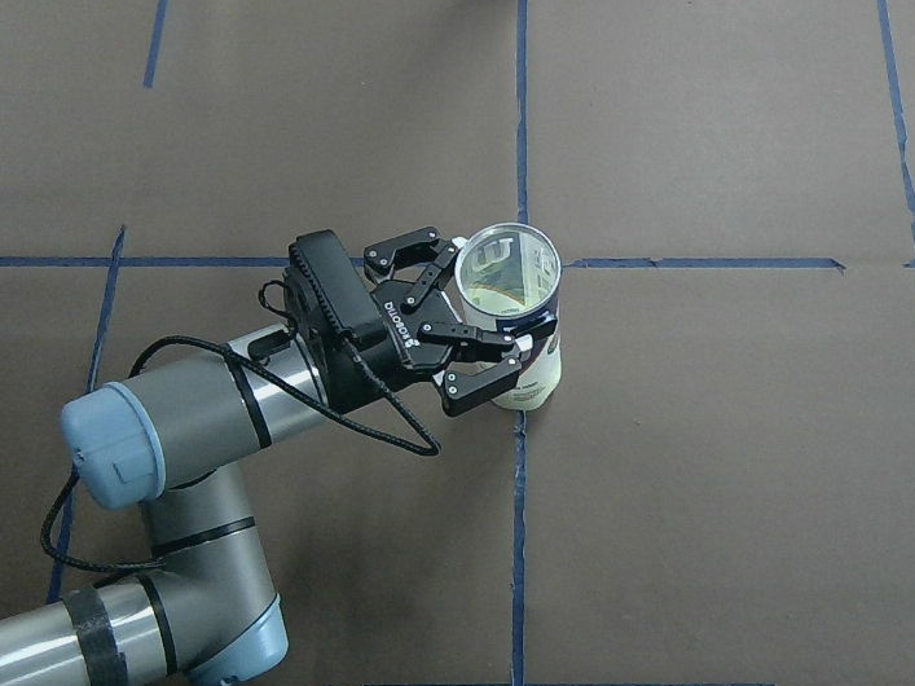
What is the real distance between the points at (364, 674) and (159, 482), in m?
0.28
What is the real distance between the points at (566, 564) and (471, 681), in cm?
12.6
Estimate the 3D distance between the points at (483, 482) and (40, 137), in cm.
59.4
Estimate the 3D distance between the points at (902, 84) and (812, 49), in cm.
10.4
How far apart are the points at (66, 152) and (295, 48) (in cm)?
26.0
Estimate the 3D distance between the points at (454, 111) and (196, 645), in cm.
59.1
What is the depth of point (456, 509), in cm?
81.2
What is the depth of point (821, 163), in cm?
94.1
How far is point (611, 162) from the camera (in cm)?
93.7
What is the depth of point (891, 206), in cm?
92.9
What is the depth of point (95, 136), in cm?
94.0
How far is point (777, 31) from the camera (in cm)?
100.0
